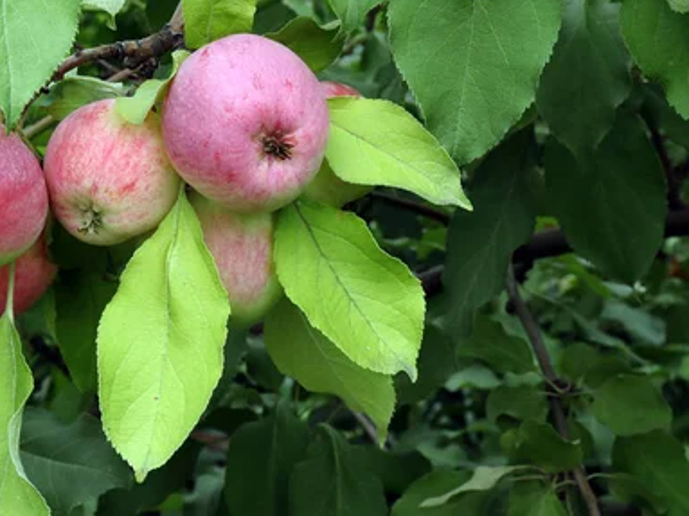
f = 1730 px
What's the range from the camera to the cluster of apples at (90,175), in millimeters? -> 559 mm
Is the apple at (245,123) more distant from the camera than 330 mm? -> Yes
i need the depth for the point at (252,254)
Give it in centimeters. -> 57.2 cm
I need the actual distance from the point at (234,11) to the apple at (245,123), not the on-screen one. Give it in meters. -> 0.047 m
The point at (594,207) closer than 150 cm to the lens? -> Yes
